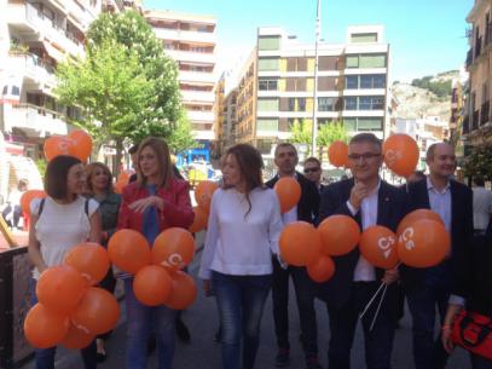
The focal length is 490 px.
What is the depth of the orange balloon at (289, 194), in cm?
418.4
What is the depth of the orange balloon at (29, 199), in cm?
448.8
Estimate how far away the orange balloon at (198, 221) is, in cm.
486.5
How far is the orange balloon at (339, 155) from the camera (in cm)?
628.9
